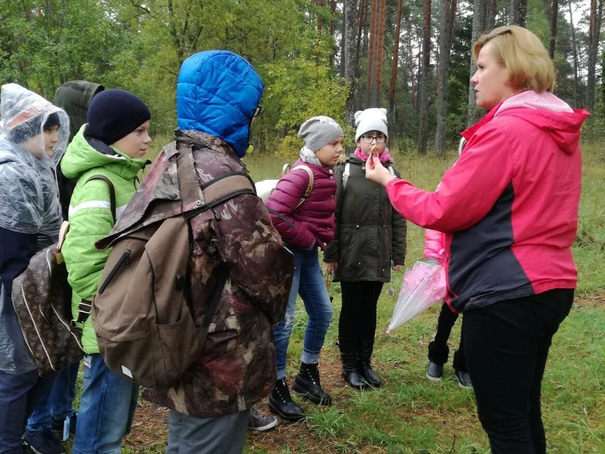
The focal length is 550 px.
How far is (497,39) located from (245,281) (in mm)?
1374

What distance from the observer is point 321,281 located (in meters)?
3.63

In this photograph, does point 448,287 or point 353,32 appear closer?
point 448,287

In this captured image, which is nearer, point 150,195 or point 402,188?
point 150,195

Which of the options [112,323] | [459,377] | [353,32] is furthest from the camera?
[353,32]

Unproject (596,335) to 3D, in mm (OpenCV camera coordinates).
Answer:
(2649, 977, 5150)

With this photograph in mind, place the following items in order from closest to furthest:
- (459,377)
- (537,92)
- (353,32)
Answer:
(537,92), (459,377), (353,32)

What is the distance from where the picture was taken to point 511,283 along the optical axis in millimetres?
2012

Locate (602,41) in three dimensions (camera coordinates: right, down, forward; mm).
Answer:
(20182, -12581, 38112)

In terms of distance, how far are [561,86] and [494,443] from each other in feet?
120

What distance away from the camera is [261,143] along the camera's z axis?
23.3 metres

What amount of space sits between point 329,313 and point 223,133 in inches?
81.7

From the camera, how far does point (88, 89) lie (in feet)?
10.8

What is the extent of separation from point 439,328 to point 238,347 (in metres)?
2.66

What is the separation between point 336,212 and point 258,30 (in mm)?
14494

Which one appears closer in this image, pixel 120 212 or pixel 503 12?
pixel 120 212

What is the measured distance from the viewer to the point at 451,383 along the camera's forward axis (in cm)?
412

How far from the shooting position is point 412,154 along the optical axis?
841 inches

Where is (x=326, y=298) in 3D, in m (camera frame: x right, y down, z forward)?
(0.15, 0.48, 3.67)

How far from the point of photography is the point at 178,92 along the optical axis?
1932 mm

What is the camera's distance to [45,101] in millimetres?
2652

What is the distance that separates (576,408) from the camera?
12.4 feet

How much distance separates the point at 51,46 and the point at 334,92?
7643mm
